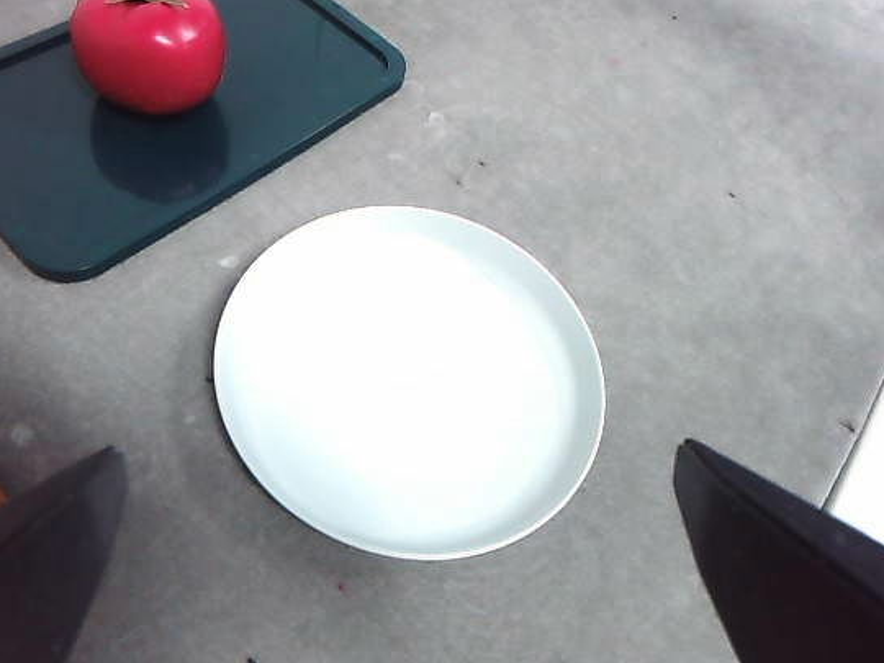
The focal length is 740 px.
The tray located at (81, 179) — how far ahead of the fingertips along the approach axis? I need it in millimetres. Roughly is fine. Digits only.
286

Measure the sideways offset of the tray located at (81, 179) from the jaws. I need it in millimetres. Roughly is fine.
172 to the left

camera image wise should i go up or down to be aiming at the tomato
up

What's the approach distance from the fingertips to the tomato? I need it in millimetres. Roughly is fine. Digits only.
305

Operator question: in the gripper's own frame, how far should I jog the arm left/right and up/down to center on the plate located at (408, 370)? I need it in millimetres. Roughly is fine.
1 to the right / 95 down

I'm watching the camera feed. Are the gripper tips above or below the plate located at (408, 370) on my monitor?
below

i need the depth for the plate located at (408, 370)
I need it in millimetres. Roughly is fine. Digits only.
364

